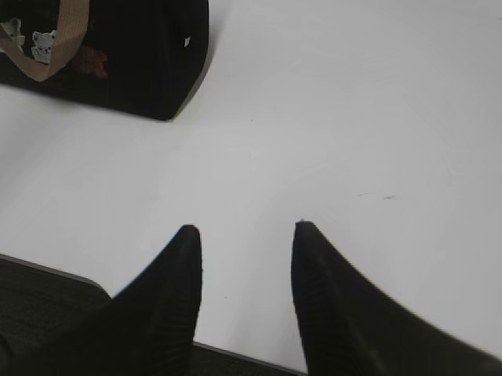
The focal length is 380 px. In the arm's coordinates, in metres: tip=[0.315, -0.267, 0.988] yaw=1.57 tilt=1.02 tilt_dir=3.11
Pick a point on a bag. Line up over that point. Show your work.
Bag: at (131, 56)
Going straight down, the gripper lands at: (230, 364)
Offset right in the picture ~ -0.103 m
Offset up in the picture ~ 0.266 m
Picture right, in the arm's axes = (cos(yaw), sin(yaw)) = (cos(1.57), sin(1.57)) = (0.001, 1.000)
Picture up, in the arm's axes = (-sin(yaw), cos(yaw)) = (-1.000, 0.001)
Move = offset right * picture right + offset up * picture up = -0.103 * (0.001, 1.000) + 0.266 * (-1.000, 0.001) = (-0.266, -0.103) m
New position = tip + move = (0.315, -0.267) + (-0.266, -0.103) = (0.049, -0.370) m
Length of the move = sqrt((-0.266)**2 + (-0.103)**2) = 0.285 m
Lined up before the move (within 0.02 m)? 0.285 >= 0.02, so no
